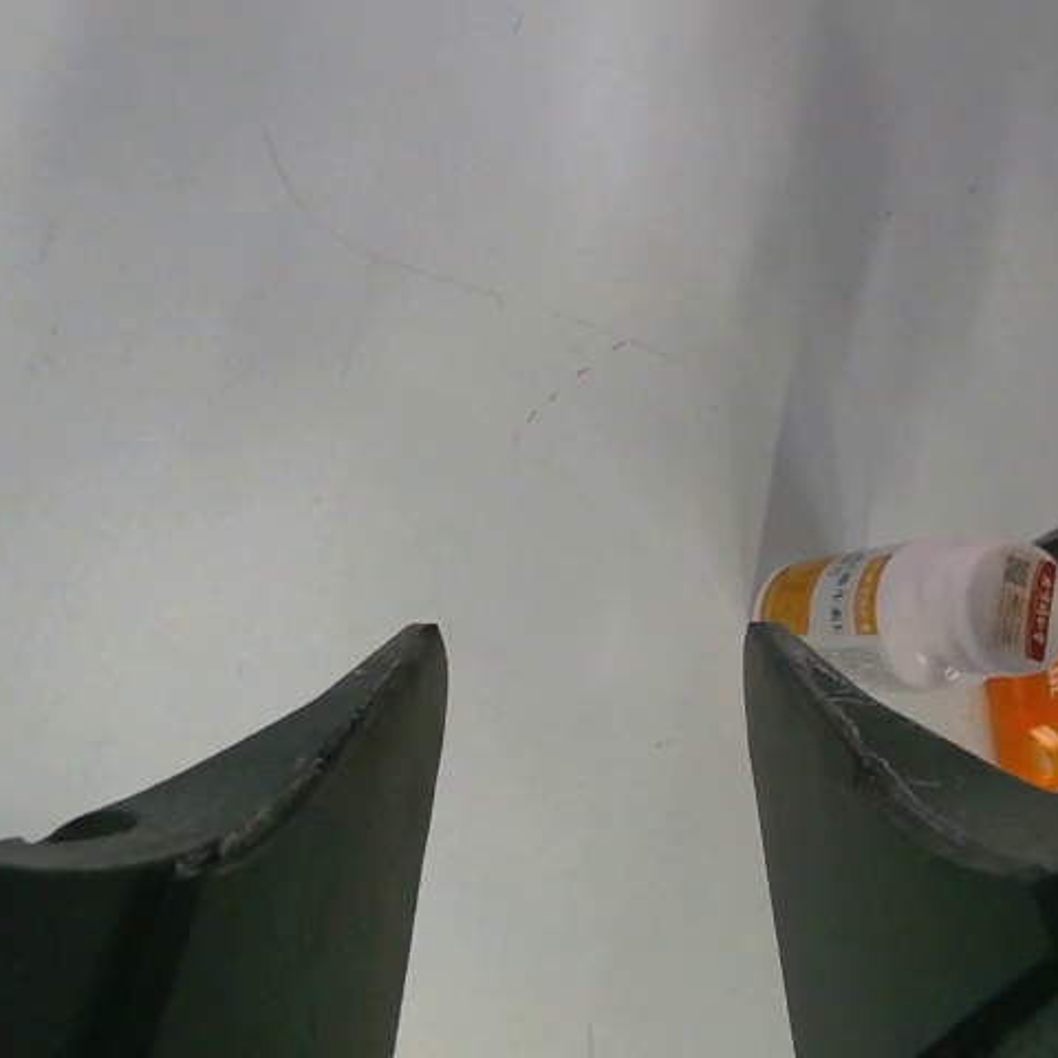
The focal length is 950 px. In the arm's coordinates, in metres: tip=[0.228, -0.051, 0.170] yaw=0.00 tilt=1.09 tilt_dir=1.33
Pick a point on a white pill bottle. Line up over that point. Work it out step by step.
White pill bottle: at (929, 616)
Where the gripper would land: (381, 673)
Offset right in the picture ≈ 0.142 m
Offset up in the picture ≈ 0.016 m
Picture right, in the arm's axes = (cos(yaw), sin(yaw)) = (cos(0.00), sin(0.00)) = (1.000, 0.000)
Picture up, in the arm's axes = (-sin(yaw), cos(yaw)) = (0.000, 1.000)
Move = offset right × picture right + offset up × picture up = 0.142 × (1.000, 0.000) + 0.016 × (0.000, 1.000) = (0.142, 0.016) m
New position = tip + move = (0.228, -0.051) + (0.142, 0.016) = (0.370, -0.035) m
Distance to move = √(0.142² + 0.016²) = 0.143 m
Lined up to begin with (within 0.02 m)? 0.143 ≥ 0.02, so no
